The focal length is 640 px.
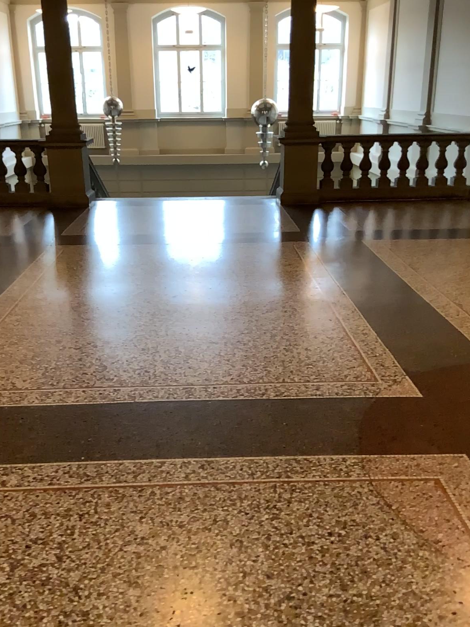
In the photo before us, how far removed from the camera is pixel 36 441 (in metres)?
2.90

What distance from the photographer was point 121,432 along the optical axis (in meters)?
2.98

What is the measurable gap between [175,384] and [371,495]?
53.0 inches

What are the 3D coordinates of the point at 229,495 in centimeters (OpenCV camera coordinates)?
(-2, 72, 252)

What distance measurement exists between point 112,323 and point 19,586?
8.23 feet

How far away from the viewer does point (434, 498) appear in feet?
8.19

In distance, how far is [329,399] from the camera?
131 inches

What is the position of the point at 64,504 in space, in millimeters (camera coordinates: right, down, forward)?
(-660, 739, 2452)

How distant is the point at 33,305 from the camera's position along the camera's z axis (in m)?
4.77

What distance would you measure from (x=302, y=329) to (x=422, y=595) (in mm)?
2407

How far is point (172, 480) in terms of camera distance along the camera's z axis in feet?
8.58

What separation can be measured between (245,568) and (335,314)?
266 cm

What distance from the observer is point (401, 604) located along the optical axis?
198 centimetres

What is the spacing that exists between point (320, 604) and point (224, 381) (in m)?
1.69

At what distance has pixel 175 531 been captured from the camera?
7.57 feet

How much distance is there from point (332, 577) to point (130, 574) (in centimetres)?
66

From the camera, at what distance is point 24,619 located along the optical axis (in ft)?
6.27

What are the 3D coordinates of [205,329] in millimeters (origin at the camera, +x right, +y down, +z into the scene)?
(-196, 109, 4296)
